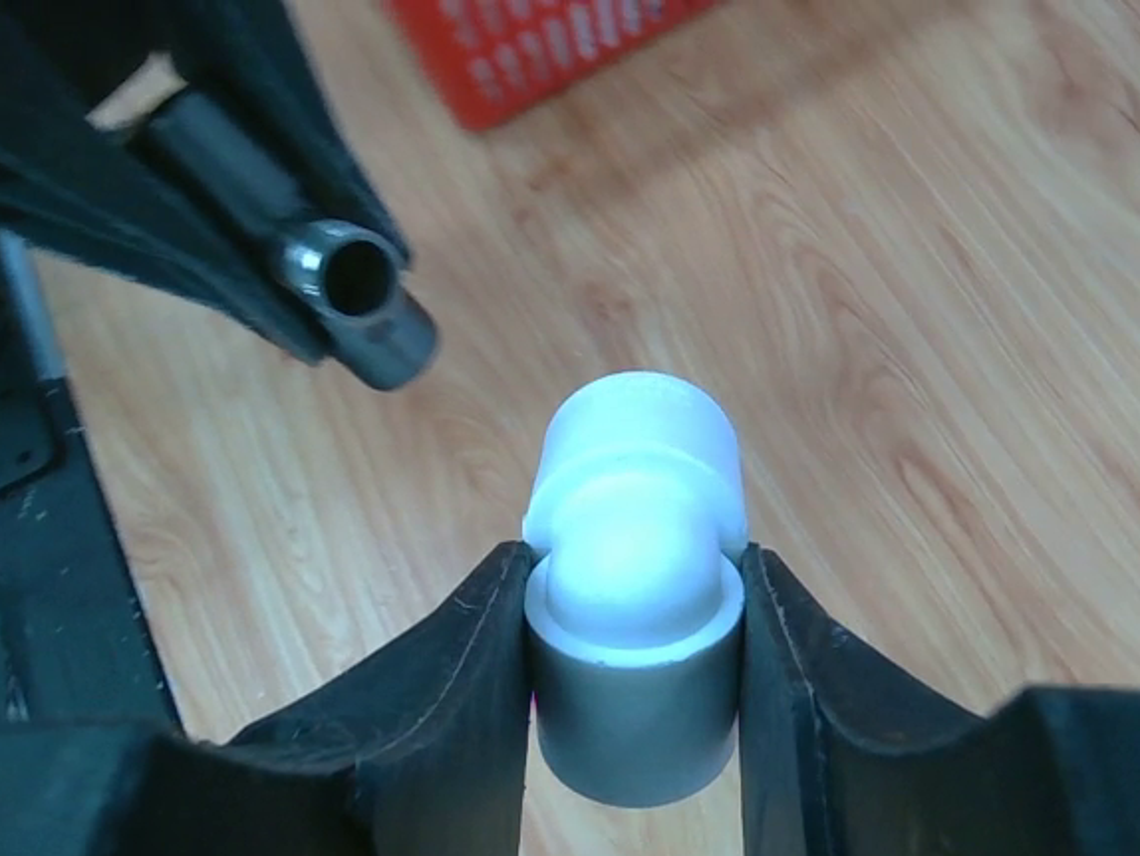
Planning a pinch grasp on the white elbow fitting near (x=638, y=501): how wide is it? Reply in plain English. About 3.2 cm across.
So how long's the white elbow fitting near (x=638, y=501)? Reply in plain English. Somewhere around 7.2 cm.
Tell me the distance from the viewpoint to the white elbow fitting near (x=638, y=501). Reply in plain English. 12.9 cm or so.
